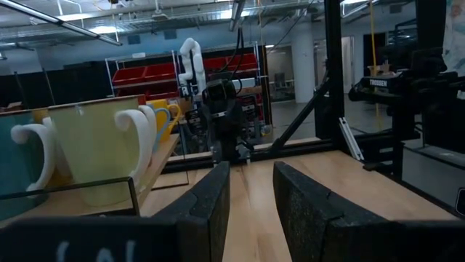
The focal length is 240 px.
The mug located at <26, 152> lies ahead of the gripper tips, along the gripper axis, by sixteen centimetres.
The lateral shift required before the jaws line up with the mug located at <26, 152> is twenty-six centimetres left.
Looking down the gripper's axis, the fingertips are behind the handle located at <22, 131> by sixteen centimetres.
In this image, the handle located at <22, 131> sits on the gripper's left.
